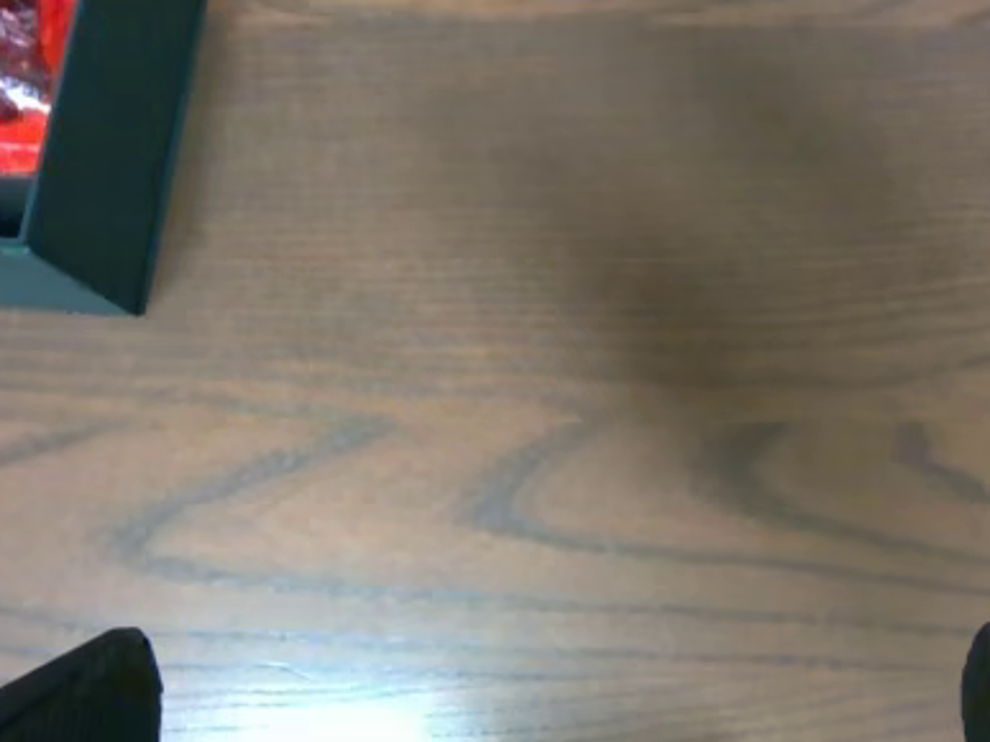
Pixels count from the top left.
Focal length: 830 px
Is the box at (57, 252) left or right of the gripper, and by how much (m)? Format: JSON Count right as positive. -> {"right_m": -0.162}
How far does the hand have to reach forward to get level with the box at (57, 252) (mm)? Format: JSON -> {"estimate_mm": 192}
